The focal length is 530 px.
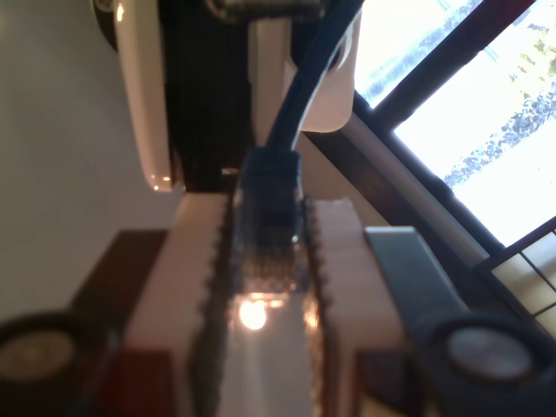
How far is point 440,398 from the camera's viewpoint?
0.063 metres

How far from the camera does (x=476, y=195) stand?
237.9cm

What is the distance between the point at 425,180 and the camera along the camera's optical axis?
231.1cm

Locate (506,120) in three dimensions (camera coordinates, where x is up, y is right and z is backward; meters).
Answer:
(0.413, 1.037, -2.404)

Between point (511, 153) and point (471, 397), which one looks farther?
point (511, 153)

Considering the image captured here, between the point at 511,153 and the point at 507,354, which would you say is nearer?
the point at 507,354

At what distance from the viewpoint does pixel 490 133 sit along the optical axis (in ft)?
7.885

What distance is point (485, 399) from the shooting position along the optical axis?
0.203 ft

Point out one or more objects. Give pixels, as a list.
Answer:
- cable (271,188)

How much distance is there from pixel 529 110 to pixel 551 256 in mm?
657

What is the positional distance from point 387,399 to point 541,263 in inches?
95.70

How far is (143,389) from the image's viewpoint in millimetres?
69

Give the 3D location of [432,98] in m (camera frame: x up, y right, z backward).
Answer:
(0.501, 0.691, -2.351)

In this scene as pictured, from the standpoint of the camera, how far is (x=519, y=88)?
7.900ft

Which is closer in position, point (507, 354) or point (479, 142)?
point (507, 354)

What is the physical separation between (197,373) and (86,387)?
15mm

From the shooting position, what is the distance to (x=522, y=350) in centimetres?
6.9

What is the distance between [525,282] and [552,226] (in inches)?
10.16
